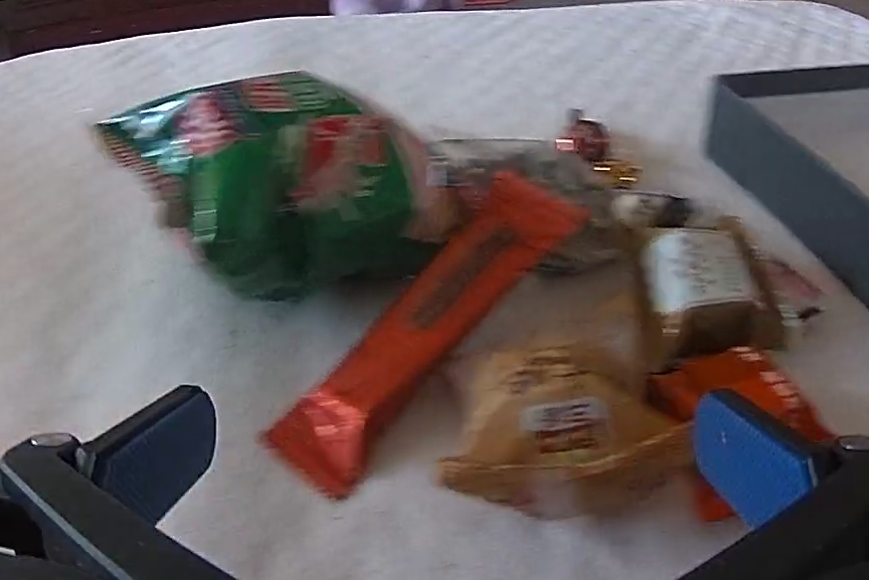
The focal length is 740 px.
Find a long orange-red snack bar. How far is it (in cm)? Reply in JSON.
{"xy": [329, 434], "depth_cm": 21.2}
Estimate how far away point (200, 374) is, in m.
0.238
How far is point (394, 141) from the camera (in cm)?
25.5
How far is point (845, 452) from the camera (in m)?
0.097
